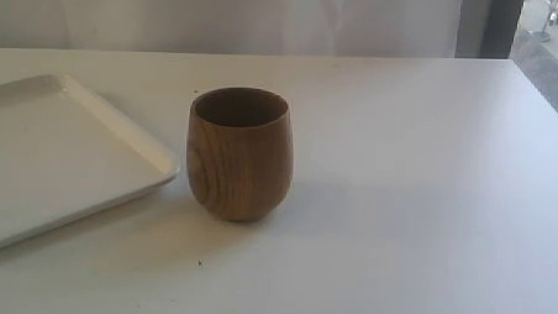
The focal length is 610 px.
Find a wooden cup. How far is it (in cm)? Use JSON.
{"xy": [240, 153], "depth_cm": 41.9}
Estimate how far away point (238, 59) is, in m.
0.74
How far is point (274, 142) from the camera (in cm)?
42.2
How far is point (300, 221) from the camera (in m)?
0.47
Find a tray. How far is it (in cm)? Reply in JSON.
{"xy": [22, 160], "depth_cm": 52.4}
